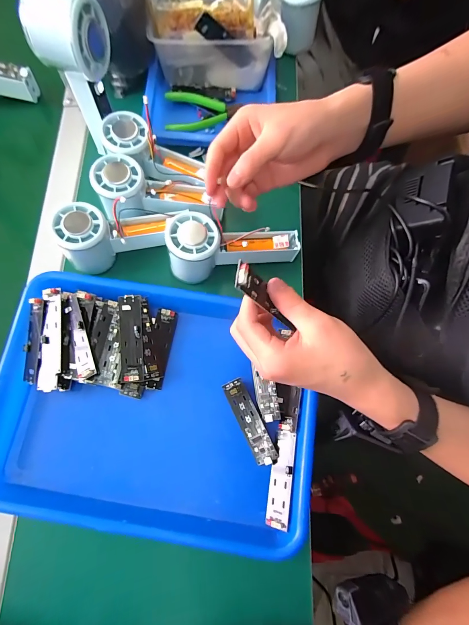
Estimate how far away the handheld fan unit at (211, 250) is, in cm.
33.6
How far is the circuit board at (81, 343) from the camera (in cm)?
30.4
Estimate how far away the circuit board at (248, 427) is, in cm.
30.5
